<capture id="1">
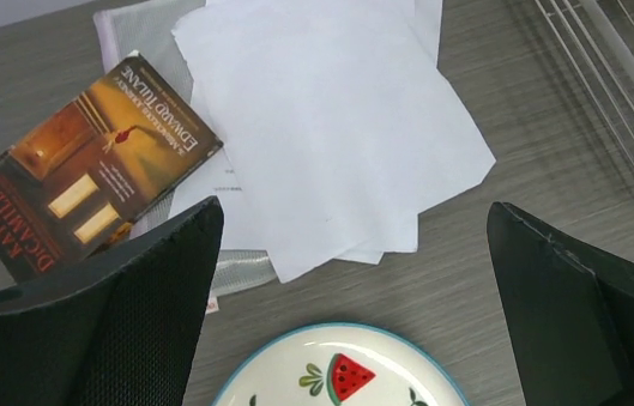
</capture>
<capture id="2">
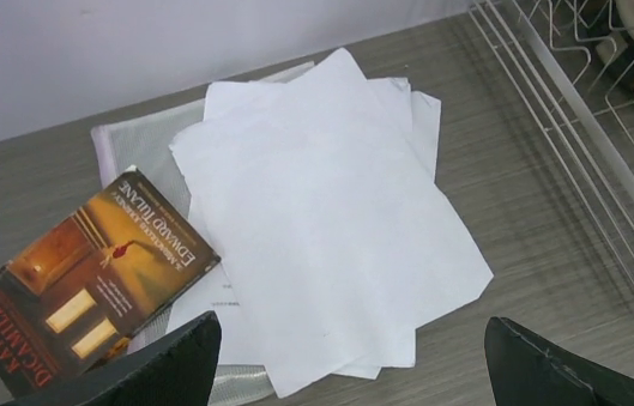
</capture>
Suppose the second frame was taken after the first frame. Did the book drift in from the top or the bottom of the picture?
The top
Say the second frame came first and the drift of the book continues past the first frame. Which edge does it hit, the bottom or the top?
The top
